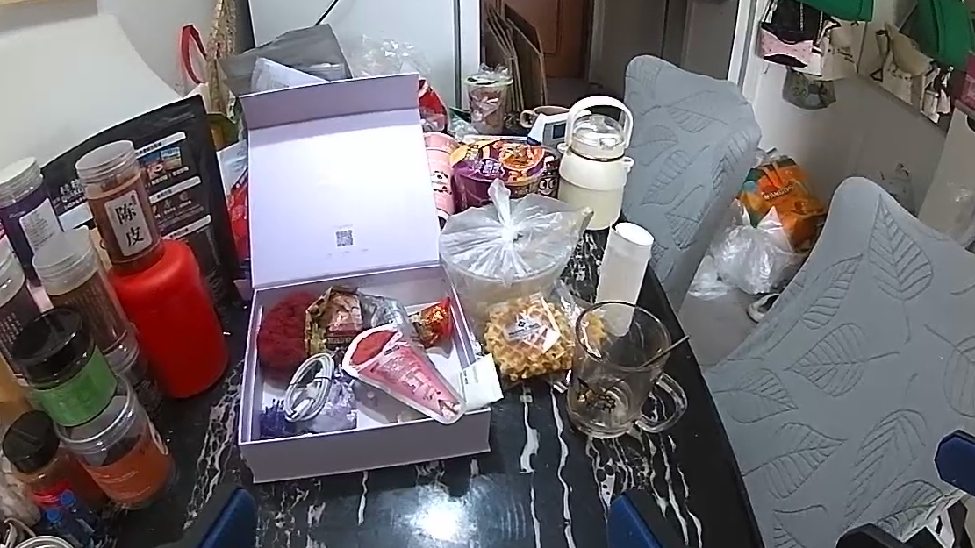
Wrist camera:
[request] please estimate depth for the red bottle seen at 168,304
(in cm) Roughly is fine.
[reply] Around 48cm.
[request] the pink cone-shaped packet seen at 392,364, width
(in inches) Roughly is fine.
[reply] Close to 2in.
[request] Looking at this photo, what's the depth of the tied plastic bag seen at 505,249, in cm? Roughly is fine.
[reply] Around 56cm.
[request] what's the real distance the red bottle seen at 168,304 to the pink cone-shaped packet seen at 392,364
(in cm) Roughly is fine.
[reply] Straight line: 23cm.
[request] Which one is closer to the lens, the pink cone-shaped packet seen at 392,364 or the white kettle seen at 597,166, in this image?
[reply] The pink cone-shaped packet.
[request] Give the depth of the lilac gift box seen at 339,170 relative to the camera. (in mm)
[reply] Looks like 627mm.
